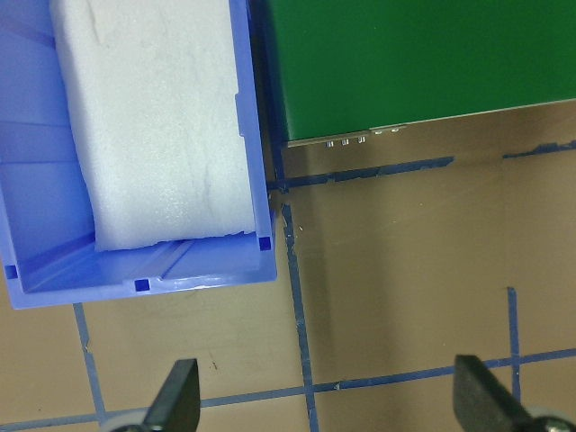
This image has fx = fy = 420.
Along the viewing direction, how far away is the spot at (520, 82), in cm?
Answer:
Roughly 36.3 cm.
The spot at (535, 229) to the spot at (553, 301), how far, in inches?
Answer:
Roughly 3.5 in.
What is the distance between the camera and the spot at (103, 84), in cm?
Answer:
Roughly 39.0 cm.
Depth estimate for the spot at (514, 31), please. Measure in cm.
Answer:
Roughly 35.5 cm.
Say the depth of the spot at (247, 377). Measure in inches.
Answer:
Roughly 18.7 in.
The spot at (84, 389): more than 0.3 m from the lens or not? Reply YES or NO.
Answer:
YES.
